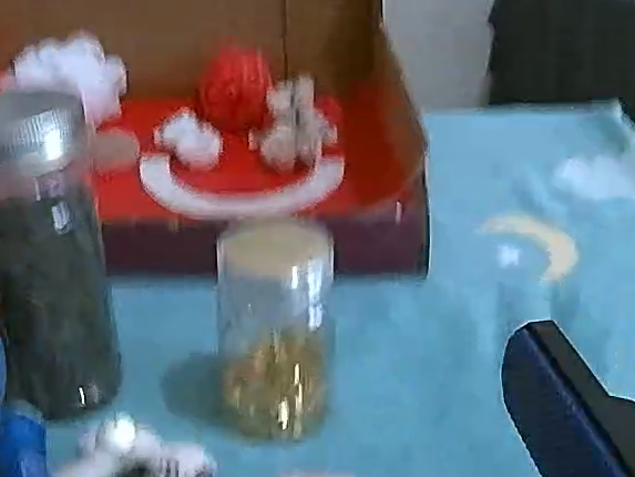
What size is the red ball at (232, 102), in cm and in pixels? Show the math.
Physical span ≈ 6.4 cm
Opposite edges: (228, 135), (241, 49)
Apparent span = √((241 - 228)² + (135 - 49)²) = 87 px
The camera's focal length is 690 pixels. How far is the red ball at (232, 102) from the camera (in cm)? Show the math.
Distance = focal length × physical span / apparent span = 690 × 6.4 / 87 = 50.8 cm
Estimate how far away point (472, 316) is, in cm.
30.5
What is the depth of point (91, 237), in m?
0.244
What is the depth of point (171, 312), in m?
0.322
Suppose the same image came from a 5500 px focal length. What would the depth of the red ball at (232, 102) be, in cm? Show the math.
Distance = focal length × physical span / apparent span = 5500 × 6.4 / 87 = 404.6 cm
